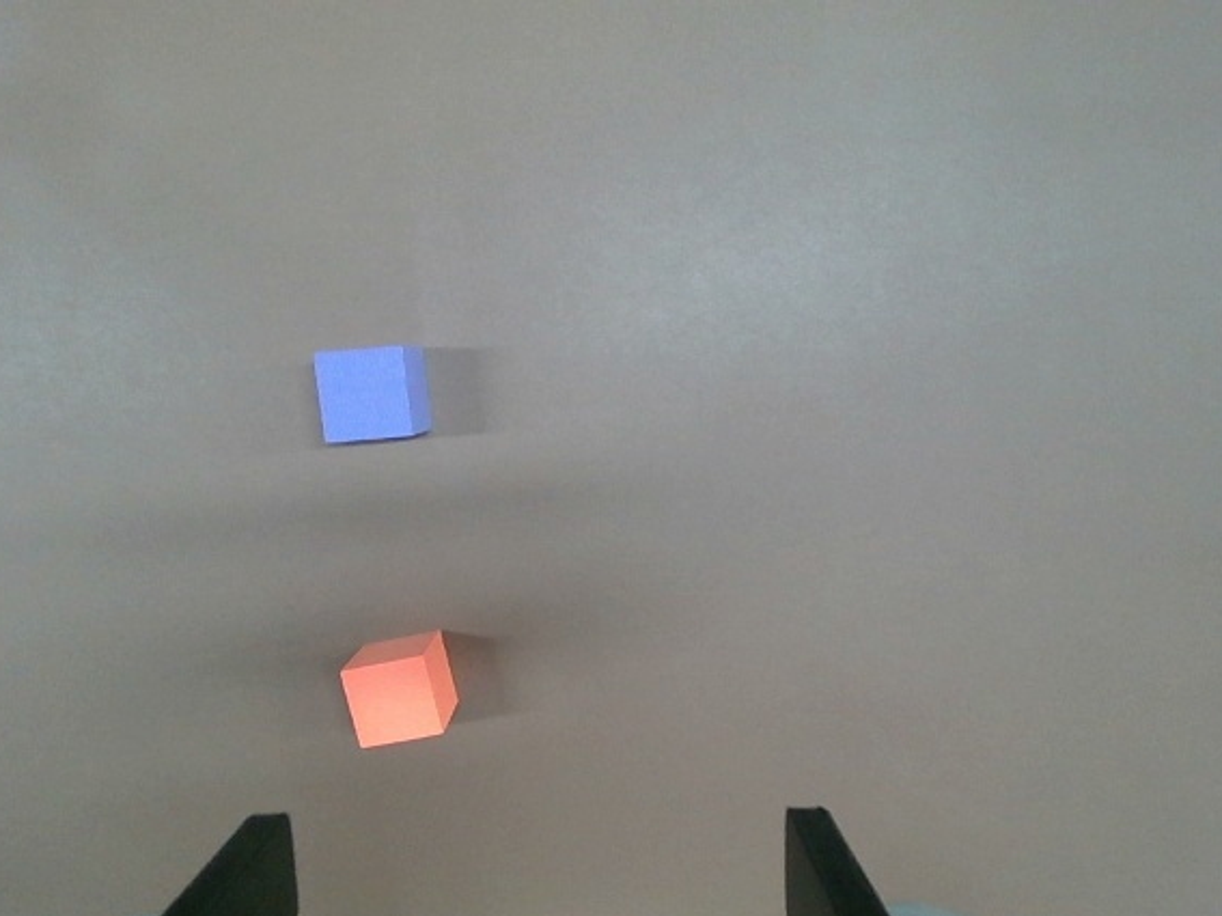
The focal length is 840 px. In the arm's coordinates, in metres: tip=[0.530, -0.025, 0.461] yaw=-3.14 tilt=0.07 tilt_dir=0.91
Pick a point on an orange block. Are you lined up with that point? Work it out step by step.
Orange block: pixel (397, 679)
Where the gripper would land: (603, 493)
Offset right in the image ≈ -0.143 m
Offset up in the image ≈ -0.122 m
Image right, in the arm's axes = (cos(yaw), sin(yaw)) = (cos(-3.14), sin(-3.14)) = (-1.000, -0.002)
Image up, in the arm's axes = (-sin(yaw), cos(yaw)) = (0.002, -1.000)
Move = offset right * image right + offset up * image up = -0.143 * (-1.000, -0.002) + (-0.122) * (0.002, -1.000) = (0.143, 0.122) m
New position = tip + move = (0.530, -0.025) + (0.143, 0.122) = (0.673, 0.097) m
Length of the move = sqrt(0.143^2 + 0.122^2) = 0.188 m
Lined up (within 0.02 m)? 0.188 >= 0.02, so no
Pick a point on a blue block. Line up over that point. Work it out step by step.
Blue block: pixel (371, 389)
Where the gripper would land: (603, 493)
Offset right in the image ≈ -0.147 m
Offset up in the image ≈ 0.080 m
Image right, in the arm's axes = (cos(yaw), sin(yaw)) = (cos(-3.14), sin(-3.14)) = (-1.000, -0.002)
Image up, in the arm's axes = (-sin(yaw), cos(yaw)) = (0.002, -1.000)
Move = offset right * image right + offset up * image up = -0.147 * (-1.000, -0.002) + 0.080 * (0.002, -1.000) = (0.147, -0.080) m
New position = tip + move = (0.530, -0.025) + (0.147, -0.080) = (0.677, -0.105) m
Length of the move = sqrt(0.147^2 + (-0.080)^2) = 0.167 m
Lined up to begin with (within 0.02 m)? 0.167 >= 0.02, so no
